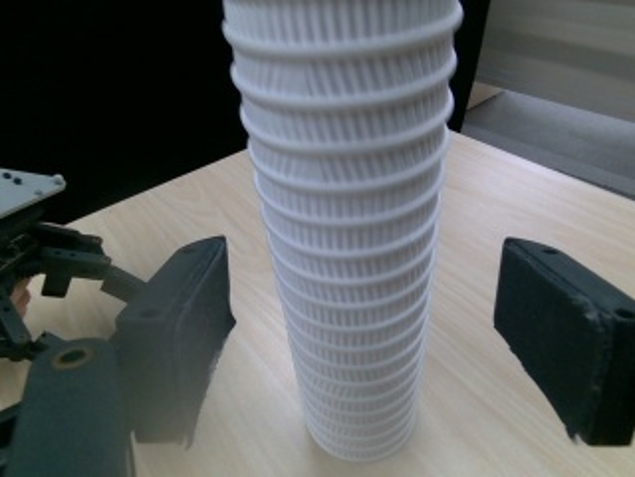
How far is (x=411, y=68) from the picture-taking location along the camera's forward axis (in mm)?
134

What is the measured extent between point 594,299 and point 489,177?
470 millimetres

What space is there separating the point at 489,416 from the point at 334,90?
0.836ft

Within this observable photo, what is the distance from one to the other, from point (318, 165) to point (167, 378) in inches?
3.68

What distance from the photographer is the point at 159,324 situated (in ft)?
0.227

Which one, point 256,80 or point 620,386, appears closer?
point 620,386

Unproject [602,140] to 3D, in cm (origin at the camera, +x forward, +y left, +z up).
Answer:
(177.8, -119.6, 41.3)

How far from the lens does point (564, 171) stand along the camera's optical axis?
1.636 metres

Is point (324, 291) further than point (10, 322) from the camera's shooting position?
No

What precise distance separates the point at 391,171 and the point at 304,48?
0.163 feet

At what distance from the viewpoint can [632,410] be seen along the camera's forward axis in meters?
0.070

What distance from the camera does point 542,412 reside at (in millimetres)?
288

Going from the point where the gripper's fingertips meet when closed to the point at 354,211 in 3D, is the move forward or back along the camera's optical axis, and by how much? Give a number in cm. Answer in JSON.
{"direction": "forward", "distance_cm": 4.3}

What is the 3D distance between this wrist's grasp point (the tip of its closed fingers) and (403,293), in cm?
8.0

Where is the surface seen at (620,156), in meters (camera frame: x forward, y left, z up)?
(1.680, -1.203, 0.328)

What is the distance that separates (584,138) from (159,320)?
214.6 cm

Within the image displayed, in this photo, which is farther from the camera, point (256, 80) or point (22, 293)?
point (22, 293)

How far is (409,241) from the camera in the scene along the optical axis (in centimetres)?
16.9

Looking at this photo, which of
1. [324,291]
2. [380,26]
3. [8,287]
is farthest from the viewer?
[8,287]

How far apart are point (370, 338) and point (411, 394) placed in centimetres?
7.5

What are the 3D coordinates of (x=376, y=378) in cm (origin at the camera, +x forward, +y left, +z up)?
(21.6, -3.0, -7.0)

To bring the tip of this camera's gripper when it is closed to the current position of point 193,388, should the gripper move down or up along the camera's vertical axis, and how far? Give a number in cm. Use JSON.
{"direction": "down", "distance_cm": 1.9}

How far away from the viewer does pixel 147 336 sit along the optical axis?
0.228ft

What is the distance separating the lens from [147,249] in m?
0.468

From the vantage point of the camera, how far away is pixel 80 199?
1289 millimetres

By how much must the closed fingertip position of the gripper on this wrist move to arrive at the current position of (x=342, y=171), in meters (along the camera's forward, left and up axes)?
(0.035, 0.002, 0.031)

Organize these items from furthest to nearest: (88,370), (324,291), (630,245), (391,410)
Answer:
(630,245)
(391,410)
(324,291)
(88,370)
